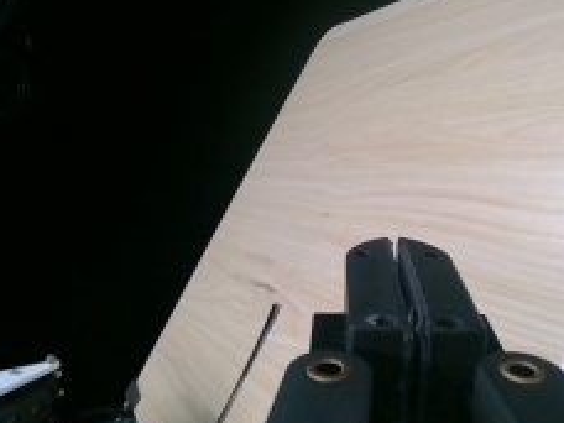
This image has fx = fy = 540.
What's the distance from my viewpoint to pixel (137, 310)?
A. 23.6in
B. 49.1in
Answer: B. 49.1in
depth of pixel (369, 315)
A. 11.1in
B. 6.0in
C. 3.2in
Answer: C. 3.2in
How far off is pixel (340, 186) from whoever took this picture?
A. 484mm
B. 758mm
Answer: A. 484mm
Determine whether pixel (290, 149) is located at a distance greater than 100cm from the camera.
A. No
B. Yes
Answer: A. No
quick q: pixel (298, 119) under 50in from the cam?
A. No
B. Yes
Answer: B. Yes
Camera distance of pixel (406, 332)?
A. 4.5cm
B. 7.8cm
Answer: B. 7.8cm
